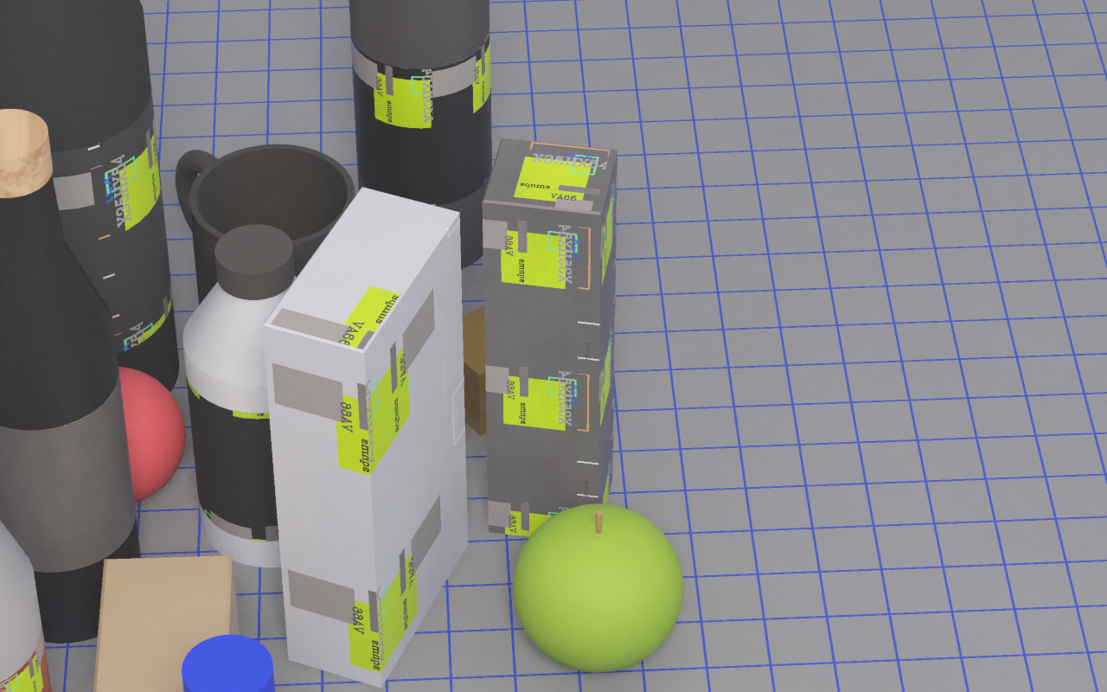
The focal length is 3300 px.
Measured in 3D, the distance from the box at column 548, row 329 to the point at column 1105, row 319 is 0.30 metres.
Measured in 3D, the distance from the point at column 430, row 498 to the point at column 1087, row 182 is 0.40 metres.
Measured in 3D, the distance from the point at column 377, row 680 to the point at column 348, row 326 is 0.17 metres.
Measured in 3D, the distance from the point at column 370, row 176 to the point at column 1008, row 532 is 0.32 metres.
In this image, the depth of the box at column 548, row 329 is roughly 1.27 metres.
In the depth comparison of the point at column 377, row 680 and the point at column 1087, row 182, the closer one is the point at column 377, row 680.
